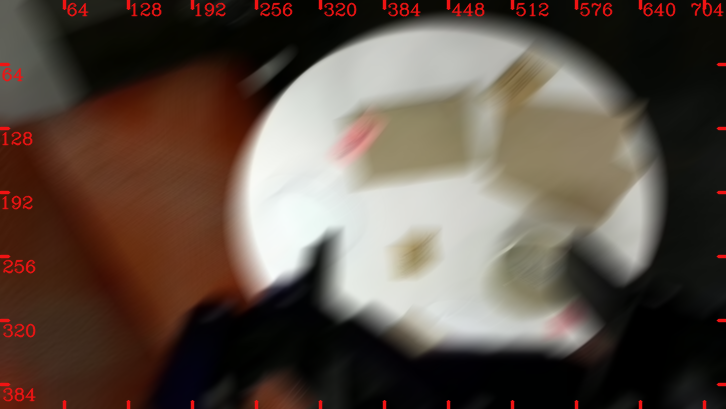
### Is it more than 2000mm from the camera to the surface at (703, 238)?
nope

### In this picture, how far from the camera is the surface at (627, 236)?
Around 592mm.

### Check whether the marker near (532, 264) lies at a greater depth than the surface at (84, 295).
nope

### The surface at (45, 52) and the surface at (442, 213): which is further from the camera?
The surface at (45, 52) is further away.

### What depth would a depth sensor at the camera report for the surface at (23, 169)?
It's about 845mm away.

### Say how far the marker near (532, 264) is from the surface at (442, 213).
Somewhere around 143mm.

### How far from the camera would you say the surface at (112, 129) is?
It's about 862mm away.

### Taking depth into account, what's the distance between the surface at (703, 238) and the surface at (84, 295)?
Around 1721mm.

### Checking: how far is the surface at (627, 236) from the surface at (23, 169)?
About 1101mm apart.

